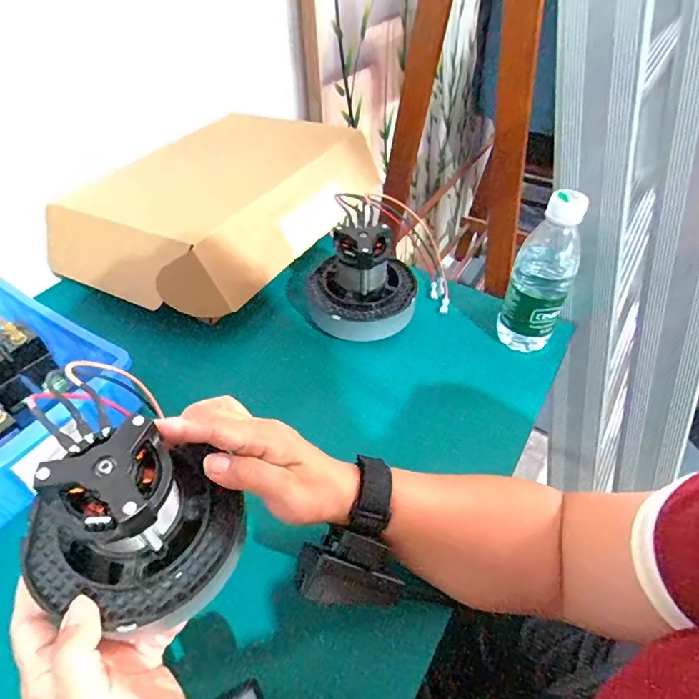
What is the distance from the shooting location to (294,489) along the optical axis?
285 millimetres

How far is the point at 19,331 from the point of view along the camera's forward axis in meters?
0.438

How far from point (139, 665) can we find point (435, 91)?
1523mm

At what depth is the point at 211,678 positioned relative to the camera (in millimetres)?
322

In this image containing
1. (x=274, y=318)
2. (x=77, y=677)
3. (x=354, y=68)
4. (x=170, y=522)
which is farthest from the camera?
(x=354, y=68)

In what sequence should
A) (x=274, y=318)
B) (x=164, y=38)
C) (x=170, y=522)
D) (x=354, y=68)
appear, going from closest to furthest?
(x=170, y=522)
(x=274, y=318)
(x=164, y=38)
(x=354, y=68)

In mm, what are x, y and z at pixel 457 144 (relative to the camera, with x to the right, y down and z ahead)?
(372, -711, 1619)

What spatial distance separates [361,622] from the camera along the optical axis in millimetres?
347

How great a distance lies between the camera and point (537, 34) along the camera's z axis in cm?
59.9

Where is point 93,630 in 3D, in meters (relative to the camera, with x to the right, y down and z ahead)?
(-0.134, 0.147, 0.245)

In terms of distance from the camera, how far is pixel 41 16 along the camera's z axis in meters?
0.877

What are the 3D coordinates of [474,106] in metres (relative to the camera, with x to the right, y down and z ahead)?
(0.411, -0.798, 1.534)

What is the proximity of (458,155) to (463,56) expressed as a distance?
32.6cm

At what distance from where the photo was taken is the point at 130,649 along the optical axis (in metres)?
0.287

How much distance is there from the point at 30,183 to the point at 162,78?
0.361 metres

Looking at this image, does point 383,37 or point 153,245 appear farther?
point 383,37

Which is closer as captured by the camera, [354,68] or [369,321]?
[369,321]

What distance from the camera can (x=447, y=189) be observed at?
70.91 inches

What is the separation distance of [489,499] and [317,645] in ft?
0.538

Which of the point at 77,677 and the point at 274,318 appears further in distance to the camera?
the point at 274,318

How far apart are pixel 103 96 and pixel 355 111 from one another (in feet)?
1.724

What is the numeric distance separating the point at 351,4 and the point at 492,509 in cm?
95.4

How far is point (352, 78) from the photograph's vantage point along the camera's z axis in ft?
3.286
